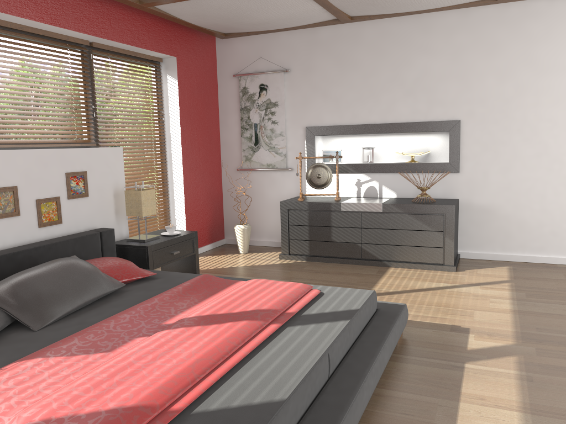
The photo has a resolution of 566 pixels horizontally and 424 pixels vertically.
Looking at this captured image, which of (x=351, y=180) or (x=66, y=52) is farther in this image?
(x=351, y=180)

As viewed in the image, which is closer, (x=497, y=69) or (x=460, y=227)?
(x=497, y=69)

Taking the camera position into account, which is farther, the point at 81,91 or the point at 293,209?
the point at 293,209

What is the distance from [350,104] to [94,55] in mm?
2526

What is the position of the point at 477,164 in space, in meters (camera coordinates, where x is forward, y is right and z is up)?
(4.76, 1.89, 0.46)

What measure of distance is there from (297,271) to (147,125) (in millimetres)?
2132

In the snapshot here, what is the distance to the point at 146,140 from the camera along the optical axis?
16.1 feet

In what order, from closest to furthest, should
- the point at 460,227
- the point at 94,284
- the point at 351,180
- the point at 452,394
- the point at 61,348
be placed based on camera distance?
the point at 61,348
the point at 452,394
the point at 94,284
the point at 460,227
the point at 351,180

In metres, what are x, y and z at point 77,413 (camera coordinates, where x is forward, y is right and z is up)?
(1.55, -0.65, -0.64)

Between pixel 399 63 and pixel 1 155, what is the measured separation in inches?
143

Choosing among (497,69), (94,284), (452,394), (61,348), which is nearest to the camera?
(61,348)

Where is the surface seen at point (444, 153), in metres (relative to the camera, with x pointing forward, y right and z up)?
(5.10, 1.68, 0.61)

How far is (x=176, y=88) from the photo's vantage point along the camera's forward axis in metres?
5.06

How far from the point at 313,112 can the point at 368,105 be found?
0.61 metres

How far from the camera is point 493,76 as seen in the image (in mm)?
4597

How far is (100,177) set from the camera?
3.96 m

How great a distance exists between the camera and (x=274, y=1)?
4031 millimetres

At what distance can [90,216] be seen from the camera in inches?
152

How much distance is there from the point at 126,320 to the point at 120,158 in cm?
210

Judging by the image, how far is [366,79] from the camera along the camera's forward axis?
16.6 feet

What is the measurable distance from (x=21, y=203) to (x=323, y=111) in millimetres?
3142

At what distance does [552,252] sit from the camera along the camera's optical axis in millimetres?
4603

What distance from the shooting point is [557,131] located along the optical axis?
445cm
